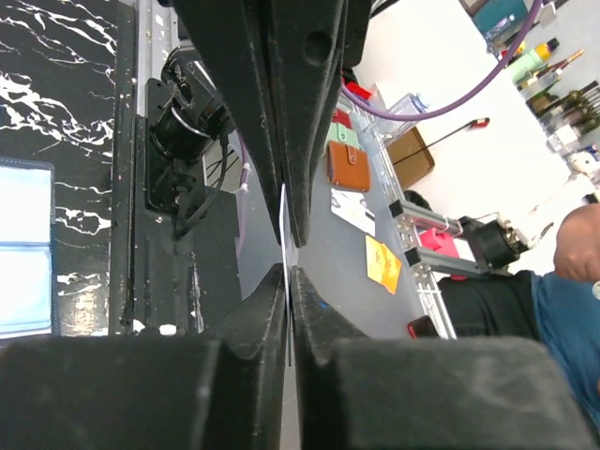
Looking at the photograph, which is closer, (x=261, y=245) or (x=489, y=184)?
(x=261, y=245)

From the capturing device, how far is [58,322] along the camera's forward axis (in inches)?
11.37

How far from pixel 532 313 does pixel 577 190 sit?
0.324m

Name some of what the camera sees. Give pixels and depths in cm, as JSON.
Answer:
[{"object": "thin white card", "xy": [286, 225], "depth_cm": 14.9}]

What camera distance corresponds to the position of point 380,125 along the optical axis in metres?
0.762

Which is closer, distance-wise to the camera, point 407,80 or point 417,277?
point 417,277

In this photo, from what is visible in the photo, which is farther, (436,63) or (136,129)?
(436,63)

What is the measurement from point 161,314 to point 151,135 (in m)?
0.211

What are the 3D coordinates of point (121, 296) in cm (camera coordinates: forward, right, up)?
(33.4, -15.7, -6.3)

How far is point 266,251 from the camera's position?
47.4 cm

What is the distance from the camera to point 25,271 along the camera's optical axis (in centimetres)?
28.1

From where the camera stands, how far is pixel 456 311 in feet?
2.727

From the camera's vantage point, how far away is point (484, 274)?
2.843ft

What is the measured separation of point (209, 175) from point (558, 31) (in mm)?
2757

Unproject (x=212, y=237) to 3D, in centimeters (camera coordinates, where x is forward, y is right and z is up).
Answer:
(42.8, -9.4, -1.1)

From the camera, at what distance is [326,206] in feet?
2.000

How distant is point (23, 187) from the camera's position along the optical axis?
0.296 m

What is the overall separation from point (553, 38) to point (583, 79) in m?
0.343
